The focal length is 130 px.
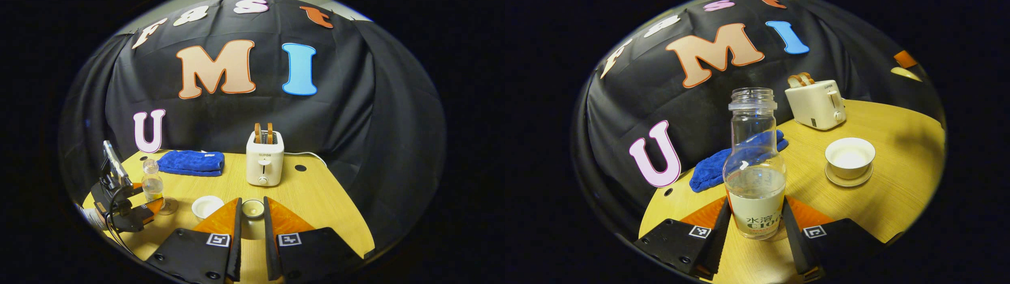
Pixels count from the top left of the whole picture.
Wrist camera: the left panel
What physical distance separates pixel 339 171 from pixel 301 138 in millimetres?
344

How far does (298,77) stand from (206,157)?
2.013 ft

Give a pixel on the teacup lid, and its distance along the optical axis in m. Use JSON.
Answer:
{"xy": [253, 208], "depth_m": 0.127}

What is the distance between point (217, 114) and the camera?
65.0 cm

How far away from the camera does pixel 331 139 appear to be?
583 mm

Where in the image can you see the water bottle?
(151,184)

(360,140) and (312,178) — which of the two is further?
(360,140)

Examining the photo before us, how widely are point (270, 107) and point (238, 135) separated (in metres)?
0.234

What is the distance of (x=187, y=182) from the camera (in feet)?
1.522

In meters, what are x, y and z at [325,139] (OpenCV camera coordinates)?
(0.369, -0.016, 0.591)

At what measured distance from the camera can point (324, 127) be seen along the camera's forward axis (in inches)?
22.35

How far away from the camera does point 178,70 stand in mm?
536

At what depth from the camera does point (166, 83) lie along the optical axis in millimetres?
577

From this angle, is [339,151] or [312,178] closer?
[312,178]

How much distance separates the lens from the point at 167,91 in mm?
602

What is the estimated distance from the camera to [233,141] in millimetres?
704

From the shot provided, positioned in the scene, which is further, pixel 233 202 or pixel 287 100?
pixel 287 100

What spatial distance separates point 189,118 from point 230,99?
267 millimetres

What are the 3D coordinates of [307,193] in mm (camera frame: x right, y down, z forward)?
(195, 202, 399)
